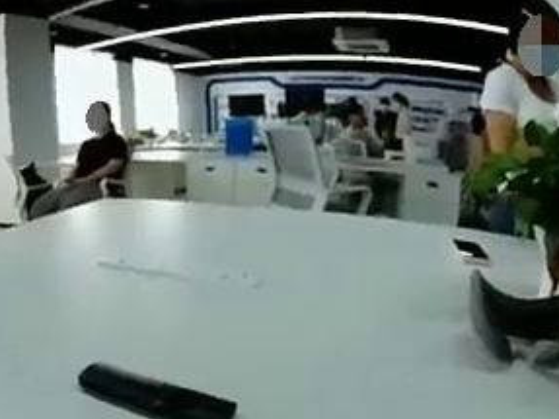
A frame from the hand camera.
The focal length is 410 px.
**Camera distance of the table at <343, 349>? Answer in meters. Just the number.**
0.434

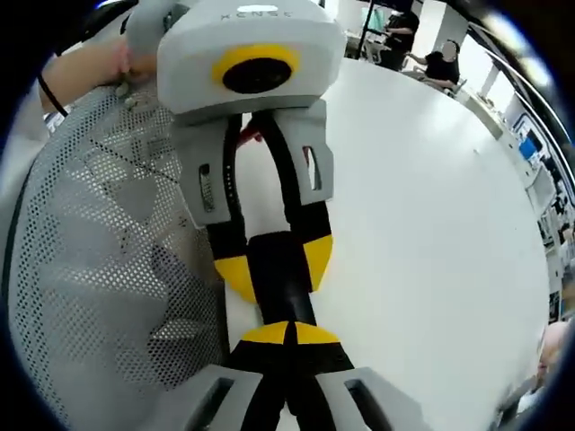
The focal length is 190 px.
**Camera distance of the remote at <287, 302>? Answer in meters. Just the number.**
0.122

